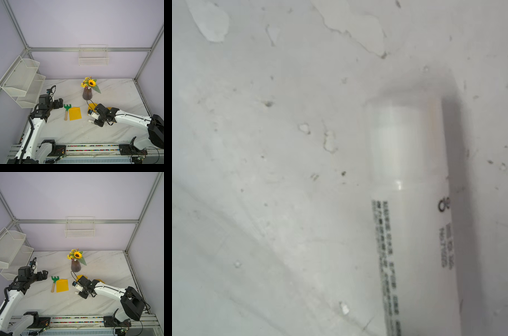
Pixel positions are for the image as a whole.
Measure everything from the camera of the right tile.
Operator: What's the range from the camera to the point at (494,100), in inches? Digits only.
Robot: 5
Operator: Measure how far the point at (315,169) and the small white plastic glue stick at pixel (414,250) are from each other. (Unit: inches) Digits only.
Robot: 2
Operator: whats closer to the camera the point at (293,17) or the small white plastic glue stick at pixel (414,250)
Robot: small white plastic glue stick at pixel (414,250)
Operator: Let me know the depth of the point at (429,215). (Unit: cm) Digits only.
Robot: 11
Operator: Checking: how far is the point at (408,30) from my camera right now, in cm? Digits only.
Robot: 13
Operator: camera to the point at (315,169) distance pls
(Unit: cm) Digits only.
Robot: 14
